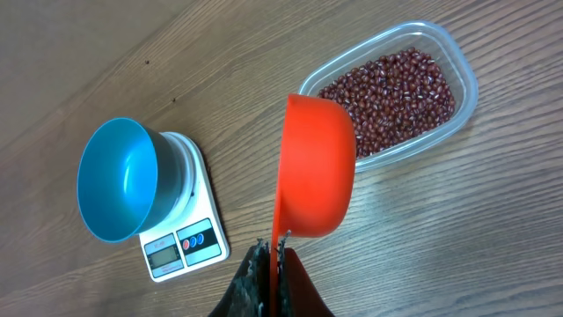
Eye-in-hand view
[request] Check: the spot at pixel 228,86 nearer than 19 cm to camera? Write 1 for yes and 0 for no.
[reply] 0
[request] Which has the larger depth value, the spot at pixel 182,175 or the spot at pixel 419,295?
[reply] I think the spot at pixel 182,175.
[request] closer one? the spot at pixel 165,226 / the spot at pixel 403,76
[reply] Closer: the spot at pixel 403,76
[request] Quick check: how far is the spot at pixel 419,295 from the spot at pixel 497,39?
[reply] About 28.3 cm apart.
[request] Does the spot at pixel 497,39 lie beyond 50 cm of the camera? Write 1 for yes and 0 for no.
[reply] 0
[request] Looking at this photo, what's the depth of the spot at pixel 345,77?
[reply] 31.1 cm, roughly.
